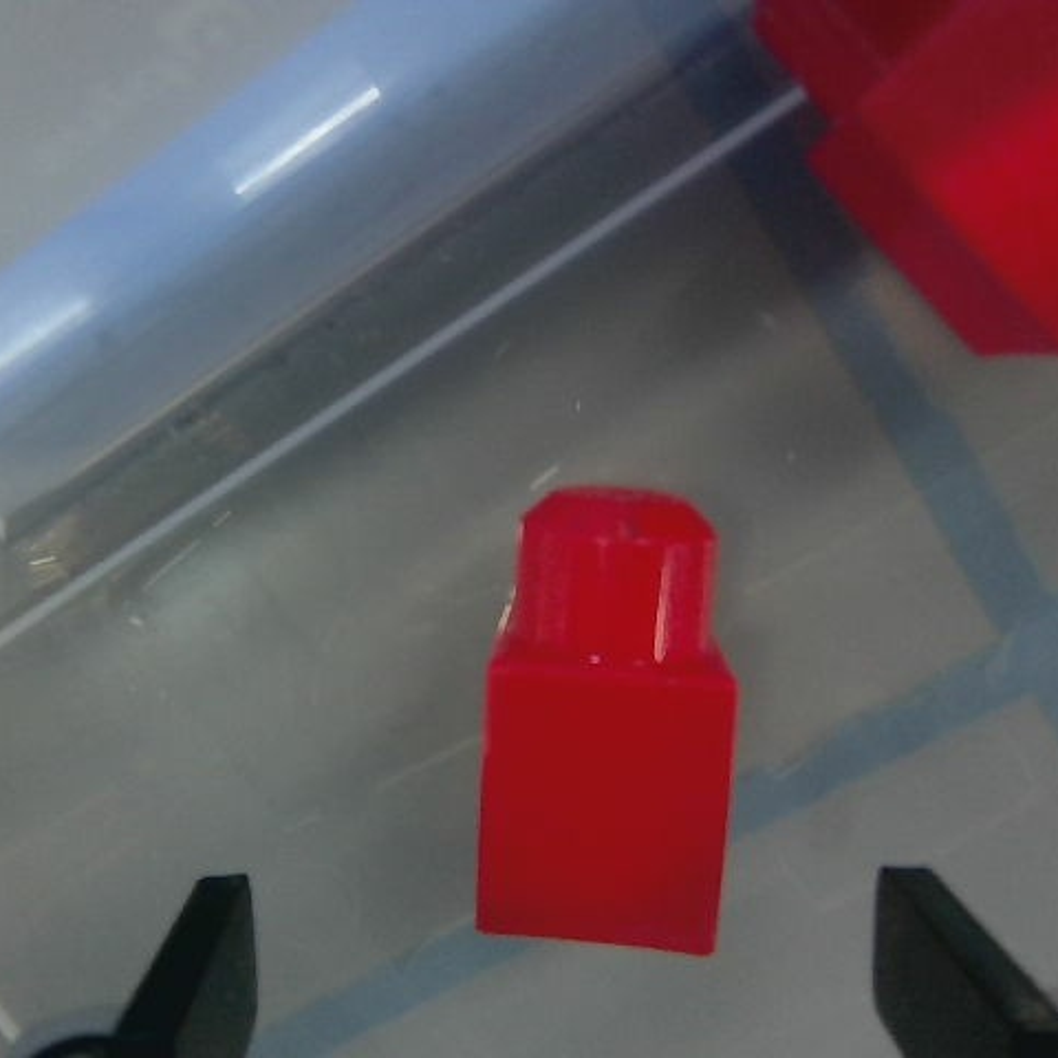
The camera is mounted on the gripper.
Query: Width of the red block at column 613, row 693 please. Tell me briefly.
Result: Width-wise, the red block at column 613, row 693 comes in at 3.0cm.
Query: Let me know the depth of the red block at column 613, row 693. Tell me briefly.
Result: The red block at column 613, row 693 is at a depth of 12.6cm.
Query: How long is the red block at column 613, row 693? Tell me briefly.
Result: The overall length of the red block at column 613, row 693 works out to 5.8cm.
